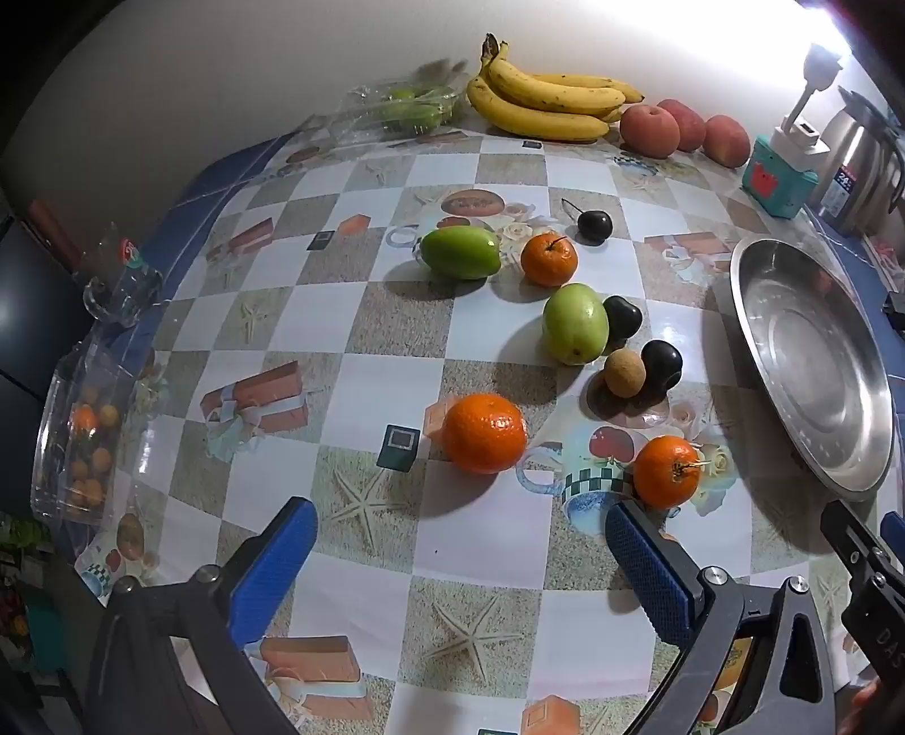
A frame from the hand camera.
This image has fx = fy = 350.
In a horizontally mirrored copy of this shot, the small tan fruit at pixel (623, 371) sits on which side of the green mango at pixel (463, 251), left or right?
Answer: left
Is the x-value of the small tan fruit at pixel (623, 371) larger than that of the green mango in the image?
Answer: yes
